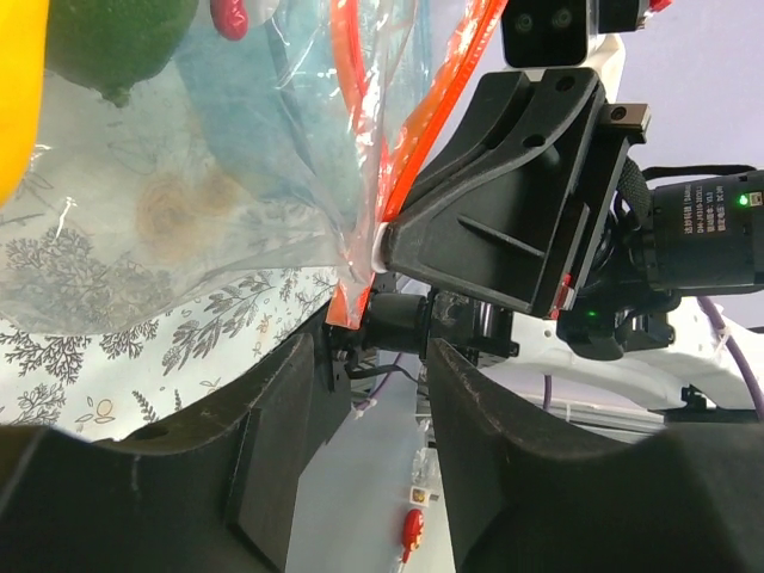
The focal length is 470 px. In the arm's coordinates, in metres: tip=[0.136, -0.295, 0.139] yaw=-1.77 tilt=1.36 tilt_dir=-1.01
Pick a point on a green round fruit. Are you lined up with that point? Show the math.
Green round fruit: at (108, 47)
Spot straight below the gripper: (76, 323)
Offset right in the image ≈ -0.042 m, after correcting for the viewing angle (in raw pixels, the point is right of the landing spot)
Offset up in the image ≈ 0.081 m
Image right, in the arm's axes = (cos(yaw), sin(yaw)) = (cos(-1.77), sin(-1.77)) = (-0.198, -0.980)
Image up, in the arm's axes = (-sin(yaw), cos(yaw)) = (0.980, -0.198)
Move = offset right × image right + offset up × image up = -0.042 × (-0.198, -0.980) + 0.081 × (0.980, -0.198) = (0.088, 0.025) m
Goal = tip + move = (0.136, -0.295) + (0.088, 0.025) = (0.224, -0.270) m
Distance to move = √(0.088² + 0.025²) = 0.091 m
Lined up (within 0.02 m)? 0.091 ≥ 0.02, so no
